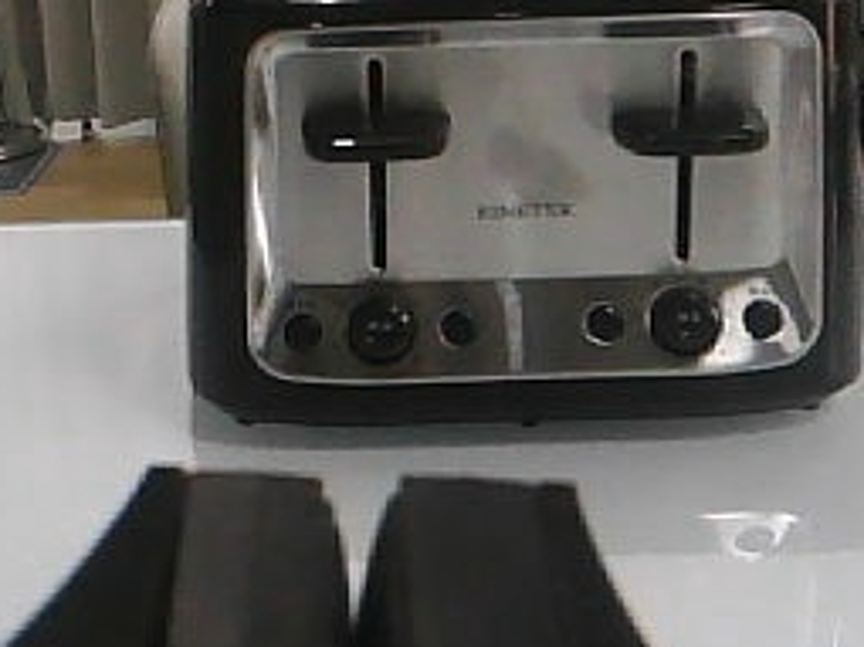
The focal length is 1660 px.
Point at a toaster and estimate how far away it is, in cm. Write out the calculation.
Position in the image: (530, 171)
Endpoints: (187, 176), (858, 159)
Apparent span = √((858 − 187)² + (176 − 159)²) = 671 px
Physical span ≈ 25.3 cm
Depth = focal length × physical span / apparent span = 1660 × 25.3 / 671 = 62.6 cm
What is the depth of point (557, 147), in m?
0.62
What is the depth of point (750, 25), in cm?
60.4
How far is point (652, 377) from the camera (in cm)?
63.1
